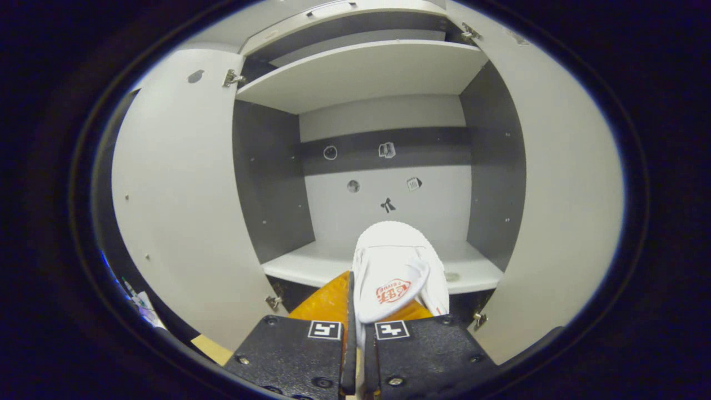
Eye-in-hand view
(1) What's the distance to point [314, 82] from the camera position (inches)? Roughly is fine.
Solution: Somewhere near 11 inches.
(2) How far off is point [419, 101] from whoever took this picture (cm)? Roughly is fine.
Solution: Looks like 42 centimetres.
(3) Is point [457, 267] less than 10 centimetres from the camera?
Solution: no
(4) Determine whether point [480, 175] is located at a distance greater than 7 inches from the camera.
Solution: yes
